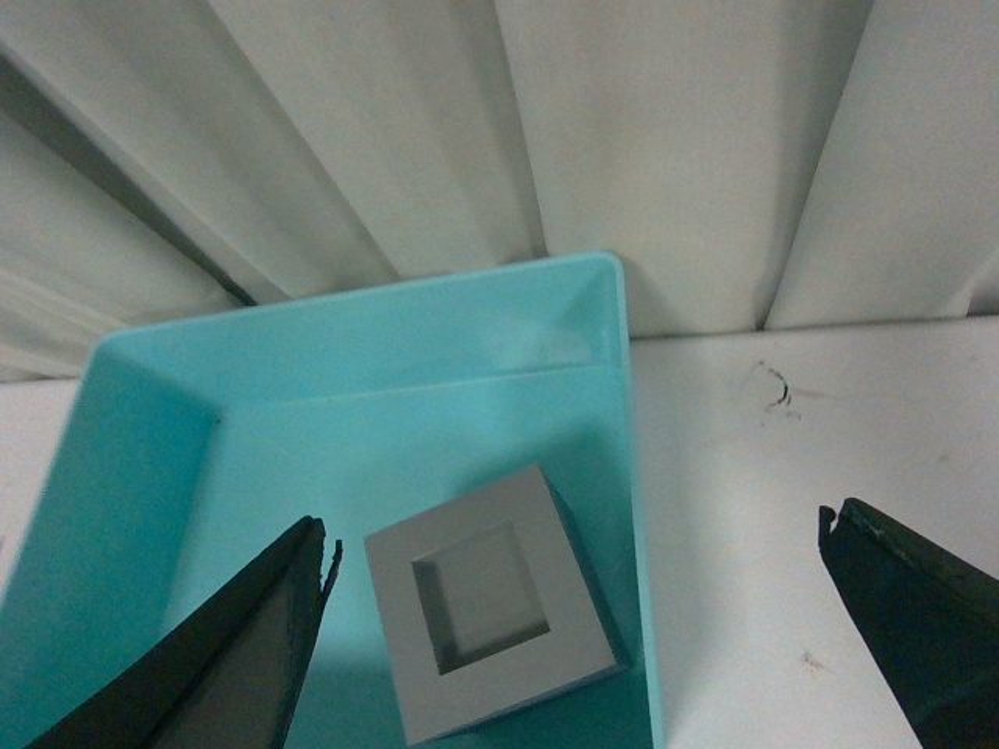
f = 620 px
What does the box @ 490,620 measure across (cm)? 8.9
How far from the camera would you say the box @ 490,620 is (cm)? 26.6
